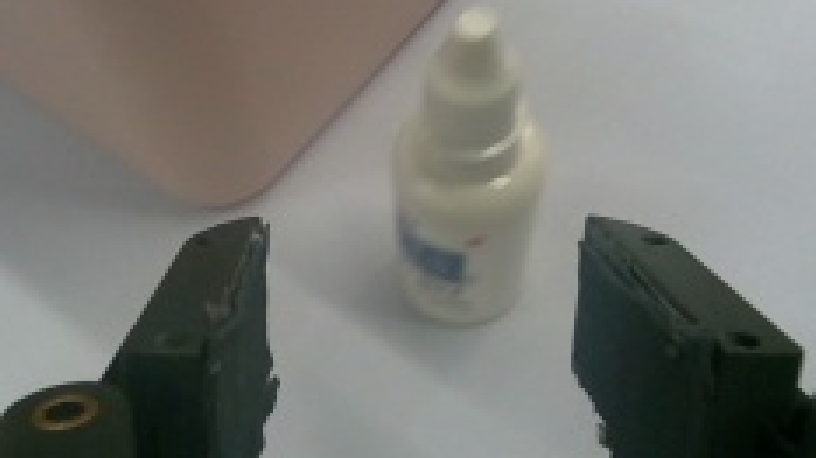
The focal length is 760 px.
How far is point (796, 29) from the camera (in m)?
0.223
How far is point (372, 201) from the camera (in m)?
0.206
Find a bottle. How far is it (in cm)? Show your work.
Position in the image: (467, 190)
Edges: (393, 166), (544, 166)
Span in the image = 544 − 393 = 151 px
Physical span ≈ 2.9 cm
Depth = focal length × physical span / span in the image = 760 × 2.9 / 151 = 14.6 cm
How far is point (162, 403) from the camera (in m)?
0.070
